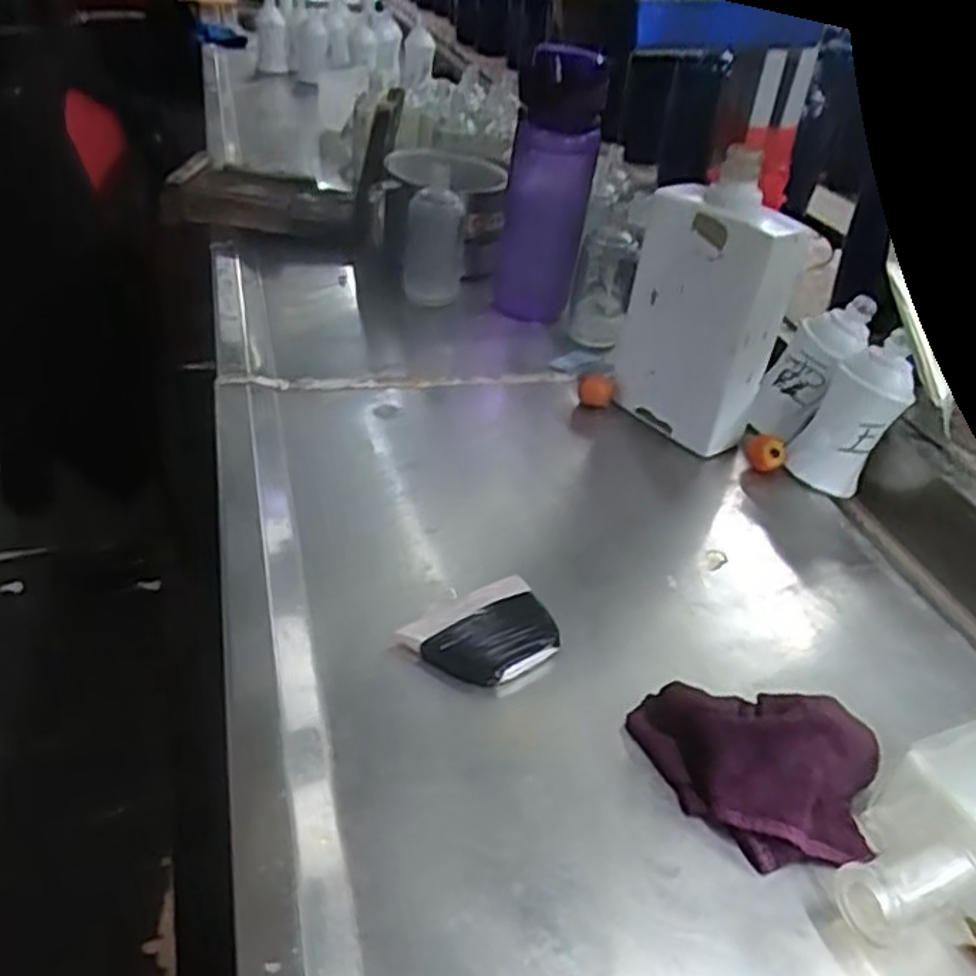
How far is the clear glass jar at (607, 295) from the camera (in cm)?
77.6
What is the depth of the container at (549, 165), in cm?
76.7
